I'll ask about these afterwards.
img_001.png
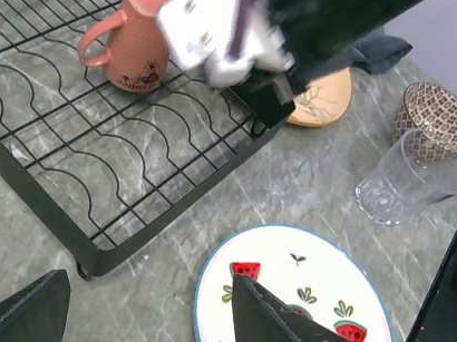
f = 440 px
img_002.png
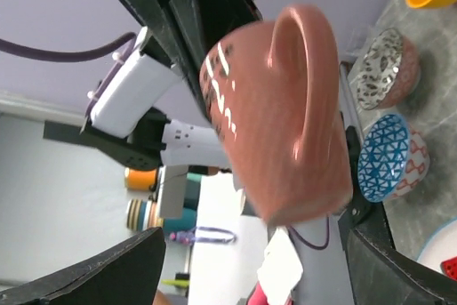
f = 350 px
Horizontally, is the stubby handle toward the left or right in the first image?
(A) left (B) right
A
